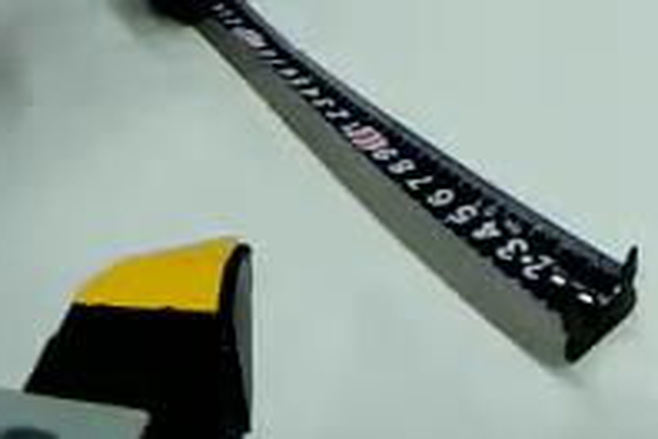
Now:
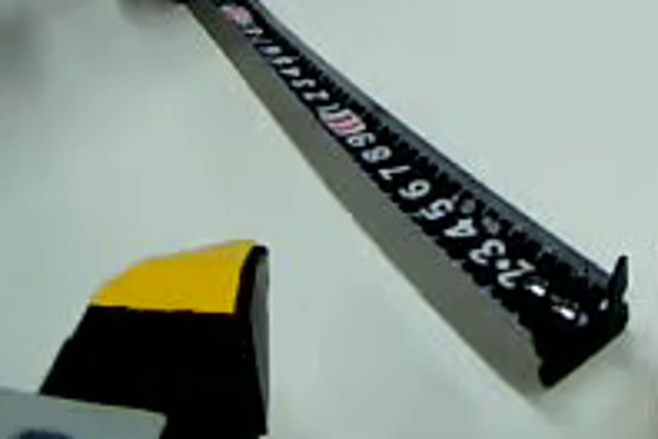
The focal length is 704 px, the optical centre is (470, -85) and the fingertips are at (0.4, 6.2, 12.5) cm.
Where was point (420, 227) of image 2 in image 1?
[450, 230]
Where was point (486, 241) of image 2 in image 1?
[510, 240]
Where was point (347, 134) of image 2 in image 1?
[371, 149]
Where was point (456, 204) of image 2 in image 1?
[480, 209]
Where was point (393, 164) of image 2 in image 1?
[418, 175]
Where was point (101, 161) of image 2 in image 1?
[125, 177]
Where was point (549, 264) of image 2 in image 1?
[568, 257]
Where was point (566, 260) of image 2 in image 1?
[582, 254]
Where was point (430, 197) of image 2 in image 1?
[455, 204]
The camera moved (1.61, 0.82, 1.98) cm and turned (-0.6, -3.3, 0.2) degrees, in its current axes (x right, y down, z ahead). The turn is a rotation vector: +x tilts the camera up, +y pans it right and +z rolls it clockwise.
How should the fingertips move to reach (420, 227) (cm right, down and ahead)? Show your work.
Match in image 1: (450, 230)
Lens distortion: noticeable, but triangulation still works here
Corrected for the turn = (450, 230) rotated by (0.6, 3.3, -0.2) degrees = (492, 221)
Parallax in x = 492 - 420 = 72 px
Pixels from centre = 492 - 470 = 22 px
Depth = (focal length * move right - pixels from centre * move ahead) / parallax = (704 * 1.61 - 22 * 1.98) / 72 = (1133.44 - 43.56) / 72 = 1089.88 / 72 = 15.1 cm
Right of the camera ≈ -1.1 cm
Down from the camera ≈ 7.2 cm
From the fingertips = (right, down, depth) - fingertips = (-1.1, 7.2, 15.1) - (0.4, 6.2, 12.5) = (-1.5, 1.0, 2.6) cm
Between the fingers? no
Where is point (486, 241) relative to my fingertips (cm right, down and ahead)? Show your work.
Match in image 1: (510, 240)
Lens distortion: noticeable, but triangulation still works here
Corrected for the turn = (510, 240) rotated by (0.6, 3.3, -0.2) degrees = (552, 232)
Parallax in x = 552 - 486 = 66 px
Pixels from centre = 552 - 470 = 82 px
Depth = (focal length * move right - pixels from centre * move ahead) / parallax = (704 * 1.61 - 82 * 1.98) / 66 = (1133.44 - 162.36) / 66 = 971.08 / 66 = 14.7 cm
Right of the camera ≈ 0.4 cm
Down from the camera ≈ 7.3 cm
From the fingertips = (right, down, depth) - fingertips = (0.4, 7.3, 14.7) - (0.4, 6.2, 12.5) = (0.0, 1.1, 2.2) cm
Between the fingers? no
